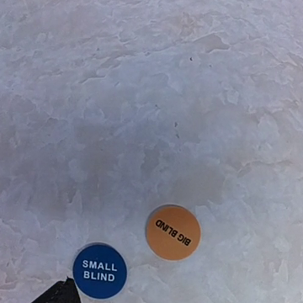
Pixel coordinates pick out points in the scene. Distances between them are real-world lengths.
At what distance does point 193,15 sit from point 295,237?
0.293 m

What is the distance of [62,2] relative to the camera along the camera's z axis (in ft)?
1.205

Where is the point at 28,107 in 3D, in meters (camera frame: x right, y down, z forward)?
(-0.136, -0.047, 0.308)

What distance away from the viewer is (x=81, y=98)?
0.311 meters

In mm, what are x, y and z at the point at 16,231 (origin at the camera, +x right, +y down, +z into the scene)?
(-132, 75, 261)

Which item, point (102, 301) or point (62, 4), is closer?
point (102, 301)

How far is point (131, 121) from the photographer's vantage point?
0.300 meters

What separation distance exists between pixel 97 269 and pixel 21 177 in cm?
11.7

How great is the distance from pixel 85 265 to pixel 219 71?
0.247 metres

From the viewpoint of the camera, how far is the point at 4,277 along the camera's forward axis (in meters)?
0.245

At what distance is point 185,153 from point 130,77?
10.6 centimetres

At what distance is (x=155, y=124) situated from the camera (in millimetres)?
299

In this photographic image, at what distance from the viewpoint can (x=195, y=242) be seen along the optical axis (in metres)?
0.256

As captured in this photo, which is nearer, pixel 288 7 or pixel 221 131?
pixel 221 131

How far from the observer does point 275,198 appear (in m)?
0.270

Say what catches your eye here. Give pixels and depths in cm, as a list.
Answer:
- blue disc (99, 269): 24.7 cm

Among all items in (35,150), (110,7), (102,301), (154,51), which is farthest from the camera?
(110,7)

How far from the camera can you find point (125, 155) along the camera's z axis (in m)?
0.288
